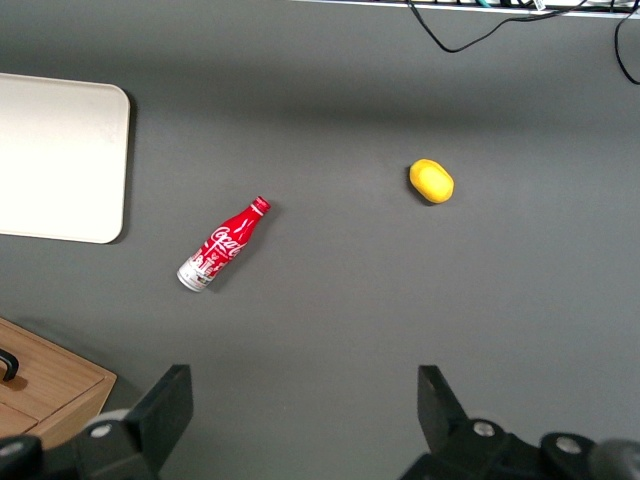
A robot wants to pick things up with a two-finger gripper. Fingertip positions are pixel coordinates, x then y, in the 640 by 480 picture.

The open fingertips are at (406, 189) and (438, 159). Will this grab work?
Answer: Yes

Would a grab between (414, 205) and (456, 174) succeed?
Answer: Yes

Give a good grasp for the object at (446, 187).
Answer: [[413, 196], [444, 166]]

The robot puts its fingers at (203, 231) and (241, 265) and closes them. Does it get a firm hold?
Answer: Yes

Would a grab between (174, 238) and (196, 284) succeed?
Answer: No

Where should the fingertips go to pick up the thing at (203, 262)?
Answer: [[211, 227], [242, 257]]

